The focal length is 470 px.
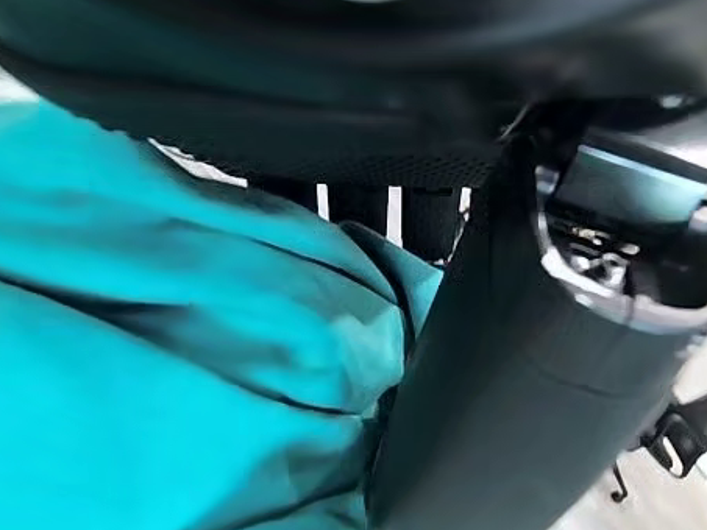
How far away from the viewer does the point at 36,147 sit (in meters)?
0.113

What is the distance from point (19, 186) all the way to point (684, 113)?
0.420ft

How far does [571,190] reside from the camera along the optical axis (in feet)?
0.208

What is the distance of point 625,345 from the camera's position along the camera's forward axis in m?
0.058

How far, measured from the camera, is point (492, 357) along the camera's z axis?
69 millimetres

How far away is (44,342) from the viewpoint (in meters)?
0.107

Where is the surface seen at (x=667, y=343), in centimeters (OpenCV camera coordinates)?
(4.3, 1.1, 6.0)

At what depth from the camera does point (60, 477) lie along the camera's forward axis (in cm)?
10.1

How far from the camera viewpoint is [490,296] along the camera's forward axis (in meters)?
0.067

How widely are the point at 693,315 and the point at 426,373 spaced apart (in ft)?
0.145

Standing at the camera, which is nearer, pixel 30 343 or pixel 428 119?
pixel 428 119

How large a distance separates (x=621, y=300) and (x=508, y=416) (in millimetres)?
28

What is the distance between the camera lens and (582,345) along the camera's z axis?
0.192 ft

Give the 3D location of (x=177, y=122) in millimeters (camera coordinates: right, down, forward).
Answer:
(-25, -20, 72)

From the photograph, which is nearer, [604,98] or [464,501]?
[604,98]

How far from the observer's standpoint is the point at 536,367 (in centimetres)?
6.4

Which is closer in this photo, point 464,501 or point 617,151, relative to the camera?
point 617,151

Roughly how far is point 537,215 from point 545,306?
0.039 ft

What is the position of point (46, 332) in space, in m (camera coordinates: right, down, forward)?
(-0.064, 0.014, 0.107)

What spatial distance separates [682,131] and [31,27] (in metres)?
0.082

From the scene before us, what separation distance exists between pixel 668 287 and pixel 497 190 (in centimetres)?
2.8
